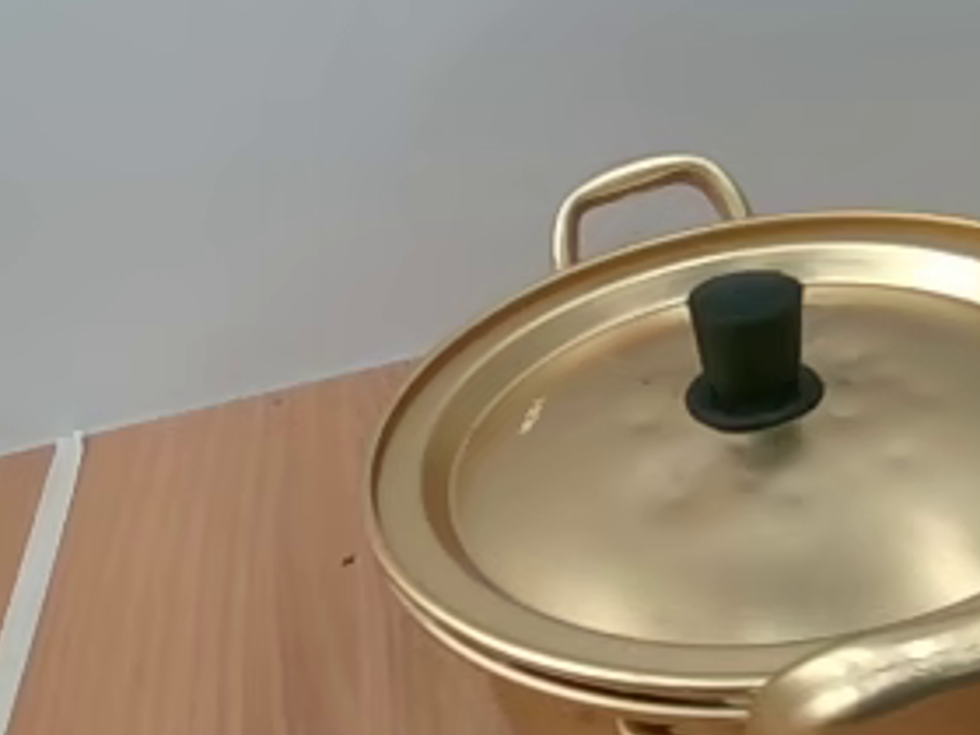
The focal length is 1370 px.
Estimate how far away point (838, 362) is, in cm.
28.3
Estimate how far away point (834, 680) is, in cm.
20.4
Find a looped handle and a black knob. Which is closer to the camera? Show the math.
Looped handle: pixel (670, 169), depth ≈ 35.4 cm
Black knob: pixel (747, 316), depth ≈ 26.1 cm
Compare the depths: 26.1 < 35.4
Closer to the camera: black knob
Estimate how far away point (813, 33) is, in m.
0.445
